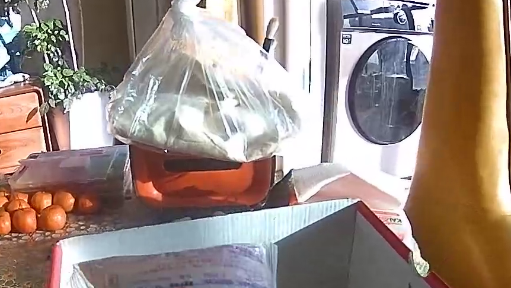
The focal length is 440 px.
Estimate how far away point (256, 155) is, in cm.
50.0
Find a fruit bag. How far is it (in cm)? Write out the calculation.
Location: (201, 91)
Edges: (167, 11), (303, 97)
Apparent size = sqrt((303 - 167)**2 + (97 - 11)**2) = 161 px
Actual size ~ 19.0 cm
Distance from the camera = focal length * actual size / apparent size = 440 * 19.0 / 161 = 51.9 cm
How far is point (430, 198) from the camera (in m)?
0.582
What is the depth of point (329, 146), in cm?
174.3
